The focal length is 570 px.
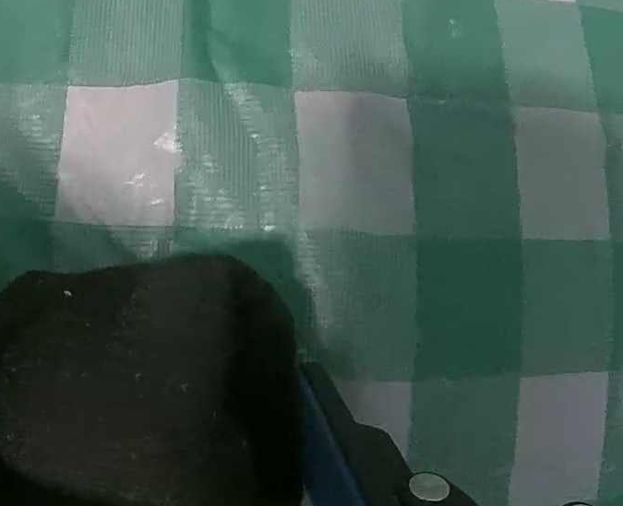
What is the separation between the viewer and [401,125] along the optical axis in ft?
0.46

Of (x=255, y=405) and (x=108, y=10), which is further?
(x=108, y=10)

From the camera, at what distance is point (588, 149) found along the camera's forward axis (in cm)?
14.5

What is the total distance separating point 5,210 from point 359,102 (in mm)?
91

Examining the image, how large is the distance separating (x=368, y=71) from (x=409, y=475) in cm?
9.6

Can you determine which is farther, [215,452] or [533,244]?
[533,244]

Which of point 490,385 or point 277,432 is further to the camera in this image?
point 490,385

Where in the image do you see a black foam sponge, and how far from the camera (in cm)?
(138, 399), 9.4 cm

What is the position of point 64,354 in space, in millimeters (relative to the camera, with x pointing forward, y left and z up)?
(95, 44, -19)

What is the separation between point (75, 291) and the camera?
3.96 inches

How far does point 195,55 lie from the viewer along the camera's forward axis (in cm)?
13.2

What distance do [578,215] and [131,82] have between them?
122mm

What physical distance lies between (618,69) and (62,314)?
0.539 feet

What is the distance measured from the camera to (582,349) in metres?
0.14

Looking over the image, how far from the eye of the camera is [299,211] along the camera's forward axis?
0.437ft

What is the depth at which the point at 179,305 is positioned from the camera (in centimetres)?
10.3

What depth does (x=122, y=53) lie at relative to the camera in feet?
0.43

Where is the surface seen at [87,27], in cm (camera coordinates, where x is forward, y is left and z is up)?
(12.9, 5.5, 5.8)
